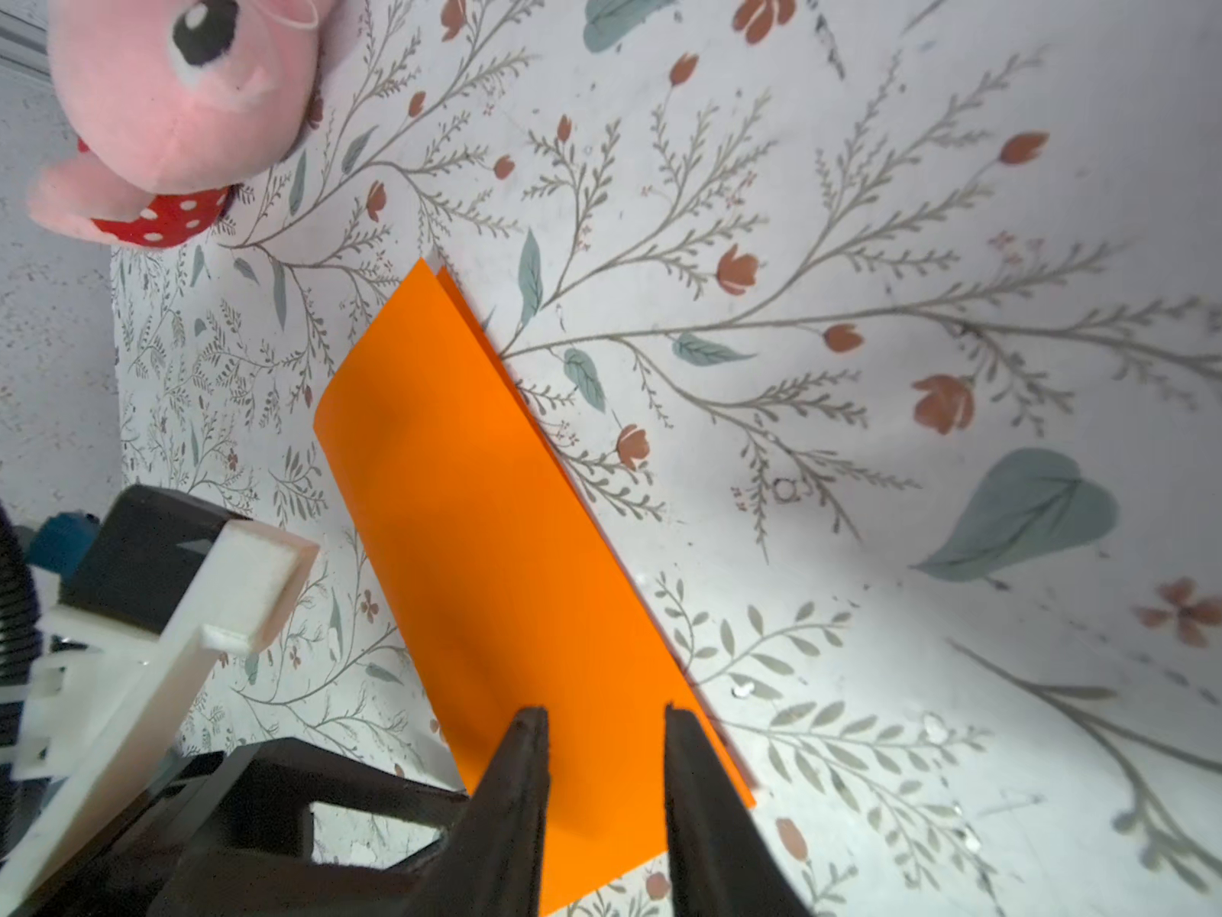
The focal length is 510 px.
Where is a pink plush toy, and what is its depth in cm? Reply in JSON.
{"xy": [185, 81], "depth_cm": 19.7}
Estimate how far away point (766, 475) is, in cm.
13.0
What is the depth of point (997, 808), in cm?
10.4
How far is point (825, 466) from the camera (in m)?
0.12
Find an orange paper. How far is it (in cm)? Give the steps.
Pixel: (526, 625)
Edges: (357, 345), (648, 859)
Size in pixels = sqrt((648 - 357)^2 + (859 - 345)^2) = 591 px
Actual size: about 21.0 cm
Distance from the camera = focal length * actual size / size in pixels = 510 * 21.0 / 591 = 18.1 cm
